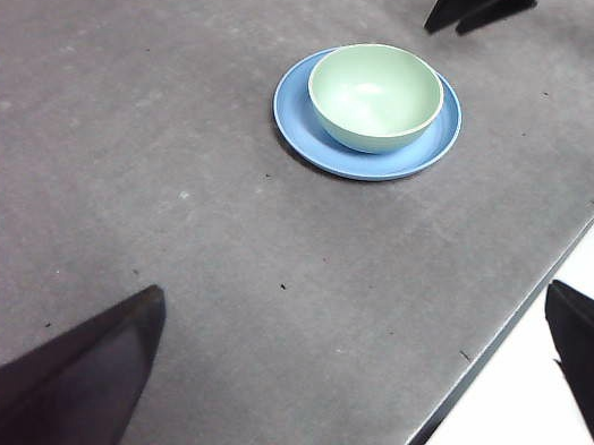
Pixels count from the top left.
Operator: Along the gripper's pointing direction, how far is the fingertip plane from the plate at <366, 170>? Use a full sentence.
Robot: The axial distance from the jaws to the plate at <366, 170> is 37.4 centimetres.
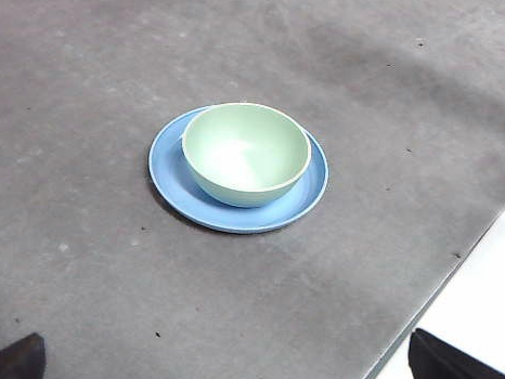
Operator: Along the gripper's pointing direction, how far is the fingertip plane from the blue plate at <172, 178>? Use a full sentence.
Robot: The axial distance from the jaws to the blue plate at <172, 178> is 42.5 centimetres.
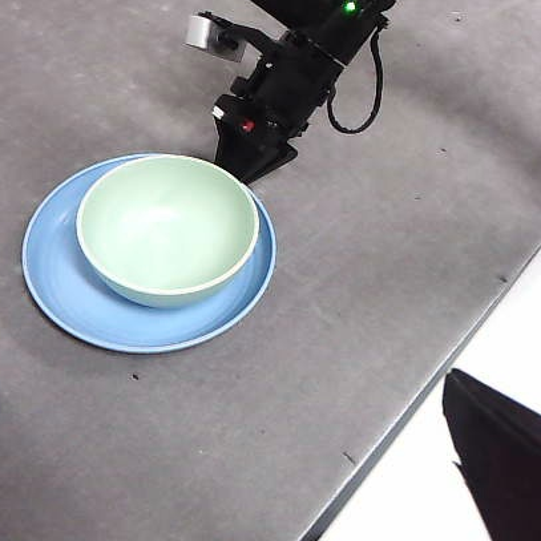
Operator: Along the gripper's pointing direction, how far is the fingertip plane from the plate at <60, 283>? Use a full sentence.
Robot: The axial distance from the jaws to the plate at <60, 283> is 32.8 centimetres.
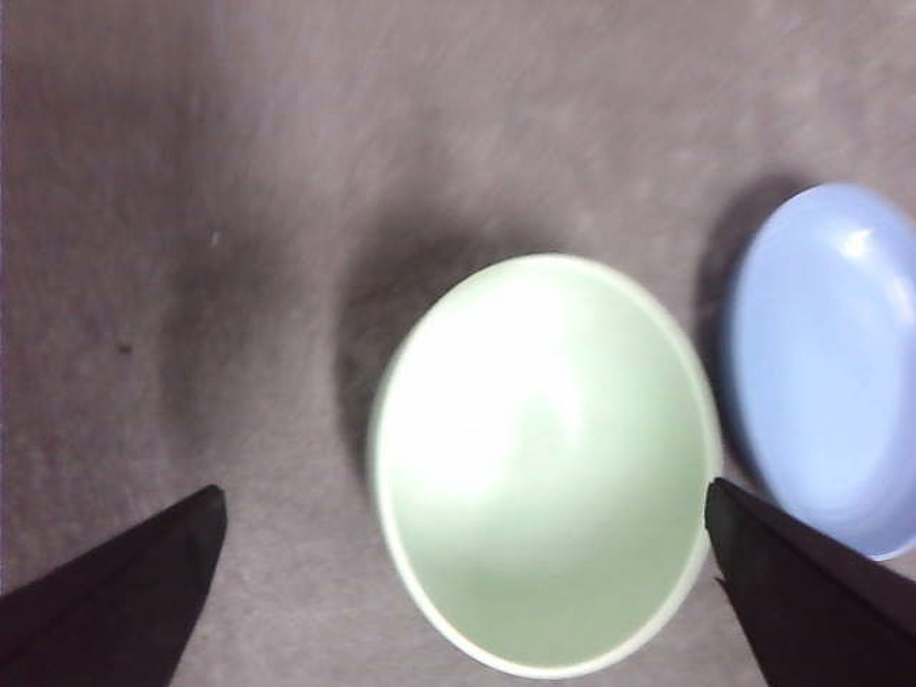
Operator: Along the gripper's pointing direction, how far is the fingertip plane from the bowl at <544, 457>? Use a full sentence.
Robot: The axial distance from the jaws to the bowl at <544, 457> is 13.2 centimetres.
